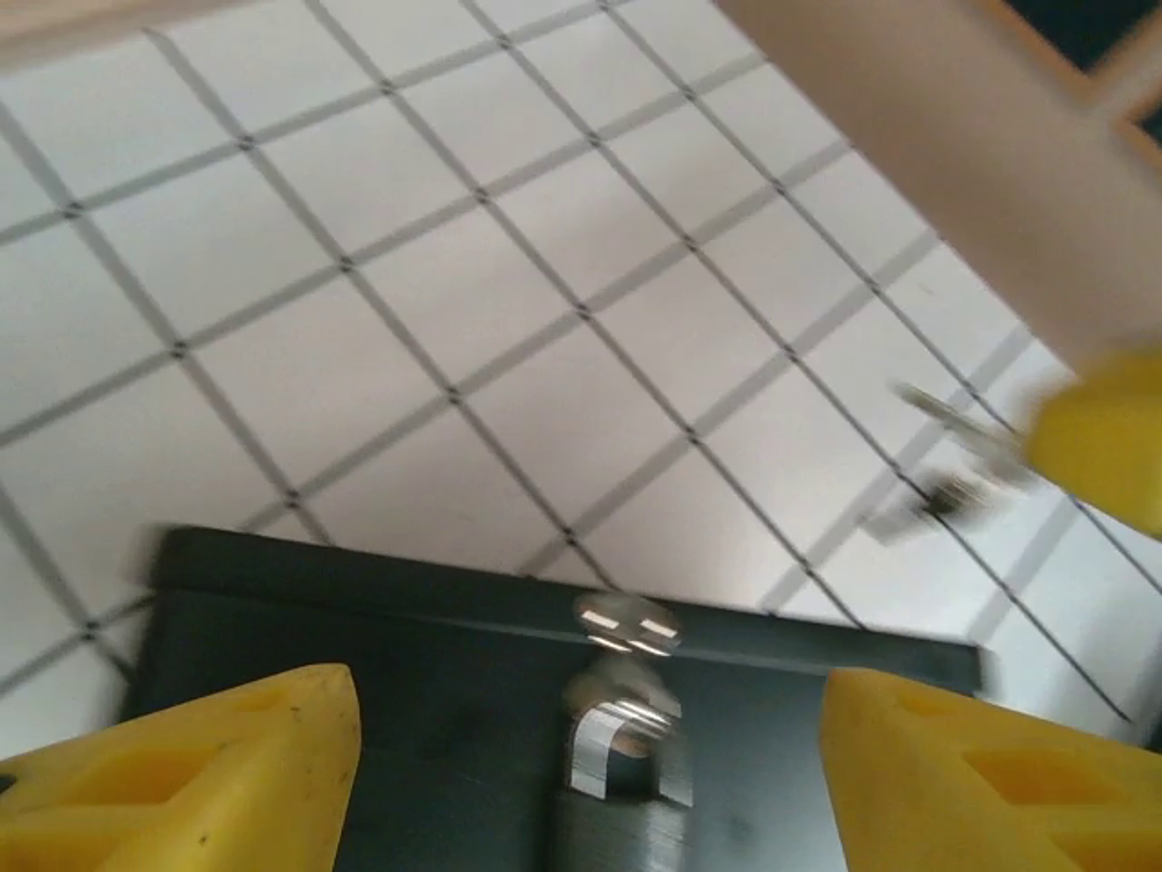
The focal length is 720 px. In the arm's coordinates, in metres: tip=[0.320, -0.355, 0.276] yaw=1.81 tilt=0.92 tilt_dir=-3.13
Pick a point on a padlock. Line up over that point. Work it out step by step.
Padlock: pixel (620, 834)
Spot straight below the gripper: (418, 747)
Offset right in the image ~ 0.033 m
Offset up in the image ~ -0.022 m
Image right, in the arm's axes = (cos(yaw), sin(yaw)) = (cos(1.81), sin(1.81)) = (-0.237, 0.972)
Image up, in the arm's axes = (-sin(yaw), cos(yaw)) = (-0.972, -0.237)
Move = offset right * image right + offset up * image up = 0.033 * (-0.237, 0.972) + (-0.022) * (-0.972, -0.237) = (0.014, 0.037) m
Target = tip + move = (0.320, -0.355) + (0.014, 0.037) = (0.334, -0.318) m
Length of the move = sqrt(0.014**2 + 0.037**2) = 0.040 m
Lined up before moving (within 0.02 m)? 0.040 >= 0.02, so no
